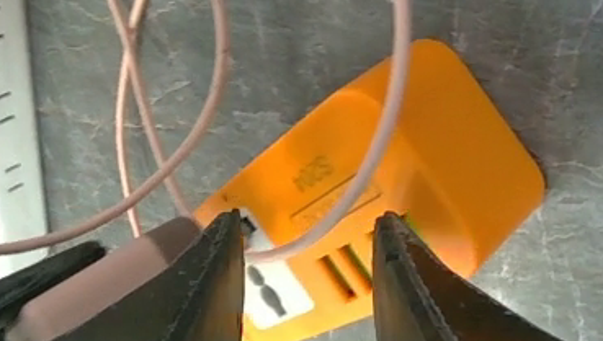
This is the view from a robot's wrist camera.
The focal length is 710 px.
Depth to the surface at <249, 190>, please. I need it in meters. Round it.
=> 0.18
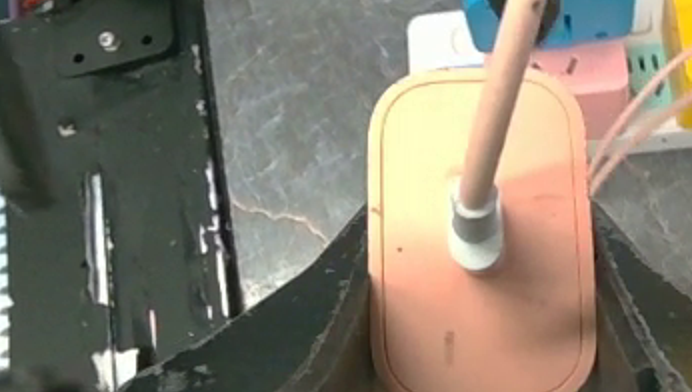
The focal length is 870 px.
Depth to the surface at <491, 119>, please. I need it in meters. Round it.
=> 0.09
